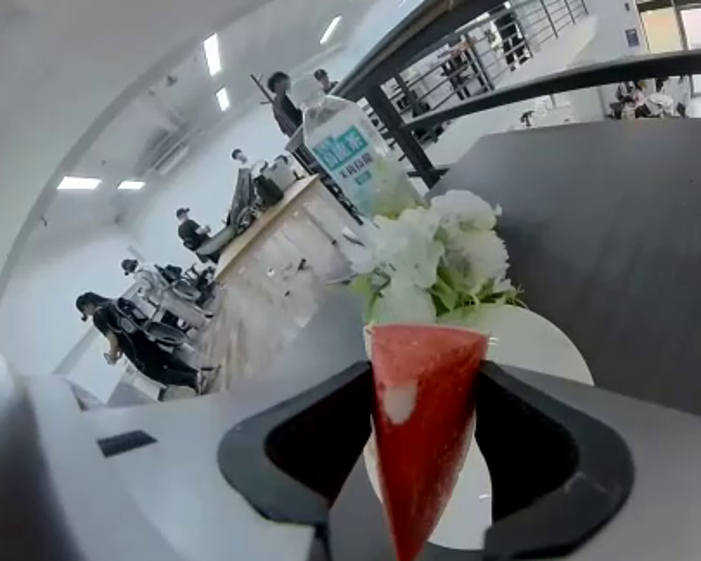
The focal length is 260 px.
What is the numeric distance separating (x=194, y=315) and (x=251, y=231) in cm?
411.1

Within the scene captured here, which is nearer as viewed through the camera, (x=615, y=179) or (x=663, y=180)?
(x=663, y=180)

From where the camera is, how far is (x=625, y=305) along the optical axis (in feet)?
0.35

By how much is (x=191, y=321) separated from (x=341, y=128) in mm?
5666

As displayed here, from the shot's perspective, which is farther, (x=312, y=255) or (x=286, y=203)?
(x=312, y=255)

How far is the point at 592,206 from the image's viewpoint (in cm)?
15.6

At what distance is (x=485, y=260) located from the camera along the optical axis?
0.593 ft

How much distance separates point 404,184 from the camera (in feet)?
0.79

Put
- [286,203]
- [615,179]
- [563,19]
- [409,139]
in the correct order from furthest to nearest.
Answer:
[563,19] > [286,203] > [409,139] > [615,179]

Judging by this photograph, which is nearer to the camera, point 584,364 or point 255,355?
point 584,364

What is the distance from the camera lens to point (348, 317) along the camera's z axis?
314 millimetres

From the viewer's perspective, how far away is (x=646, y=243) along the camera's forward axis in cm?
10.9

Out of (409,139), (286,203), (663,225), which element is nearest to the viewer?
(663,225)

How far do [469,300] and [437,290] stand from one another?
1.04 inches

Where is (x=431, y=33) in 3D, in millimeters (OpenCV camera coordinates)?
(127, -470, 355)

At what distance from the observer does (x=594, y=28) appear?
239.1 cm

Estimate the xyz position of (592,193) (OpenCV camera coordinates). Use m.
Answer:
(0.215, -0.075, 0.162)

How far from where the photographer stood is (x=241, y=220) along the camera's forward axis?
2.00 metres

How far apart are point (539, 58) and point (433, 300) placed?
4968mm

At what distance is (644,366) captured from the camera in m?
0.08

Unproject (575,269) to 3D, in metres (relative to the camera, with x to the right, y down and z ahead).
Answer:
(0.161, -0.003, 0.146)

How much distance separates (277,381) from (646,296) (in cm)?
36.6

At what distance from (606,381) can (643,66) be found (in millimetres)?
412
